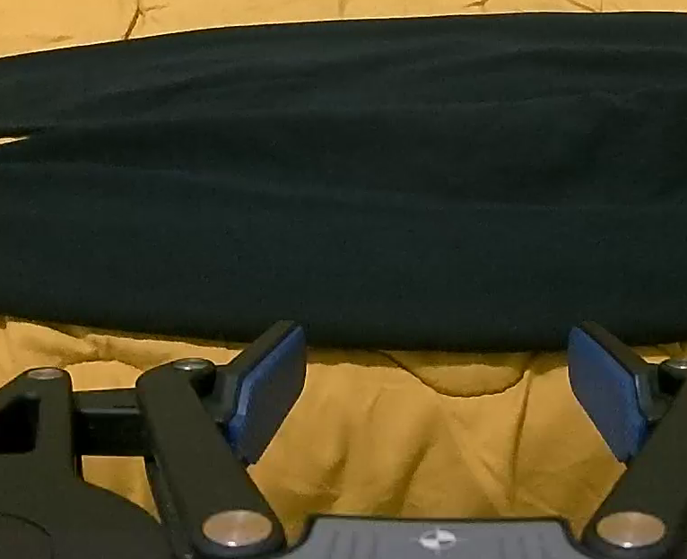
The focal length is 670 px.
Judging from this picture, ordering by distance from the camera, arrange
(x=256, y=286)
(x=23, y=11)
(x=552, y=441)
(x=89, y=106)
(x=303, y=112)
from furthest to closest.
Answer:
(x=23, y=11), (x=89, y=106), (x=303, y=112), (x=256, y=286), (x=552, y=441)

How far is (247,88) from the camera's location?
1.582 feet

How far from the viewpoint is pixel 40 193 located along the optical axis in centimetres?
38.1

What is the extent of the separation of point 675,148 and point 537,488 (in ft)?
0.670

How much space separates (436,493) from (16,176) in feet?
1.034

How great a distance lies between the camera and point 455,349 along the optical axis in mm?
292

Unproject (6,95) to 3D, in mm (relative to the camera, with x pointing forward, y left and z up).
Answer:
(527, 303, 148)

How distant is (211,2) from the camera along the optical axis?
62.6 cm

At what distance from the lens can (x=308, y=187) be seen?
370 millimetres

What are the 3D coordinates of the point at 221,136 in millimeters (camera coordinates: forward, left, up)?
(408, 77, 86)

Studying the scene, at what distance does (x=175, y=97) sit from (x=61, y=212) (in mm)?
154

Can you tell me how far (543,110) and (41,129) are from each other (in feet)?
1.189

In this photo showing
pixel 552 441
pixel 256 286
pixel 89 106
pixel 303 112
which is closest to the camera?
pixel 552 441

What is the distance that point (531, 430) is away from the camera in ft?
0.896

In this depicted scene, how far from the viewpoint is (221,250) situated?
337 millimetres

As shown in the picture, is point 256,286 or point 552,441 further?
point 256,286

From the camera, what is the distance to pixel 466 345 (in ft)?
0.953

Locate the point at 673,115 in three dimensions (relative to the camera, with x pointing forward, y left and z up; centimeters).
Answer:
(35.2, -19.3, 9.3)

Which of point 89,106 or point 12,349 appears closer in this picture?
point 12,349

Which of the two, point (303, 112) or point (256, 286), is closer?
point (256, 286)

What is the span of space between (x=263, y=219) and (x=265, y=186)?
31 mm

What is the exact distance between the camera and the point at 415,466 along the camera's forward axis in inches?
10.78

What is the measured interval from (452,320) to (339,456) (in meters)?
0.077
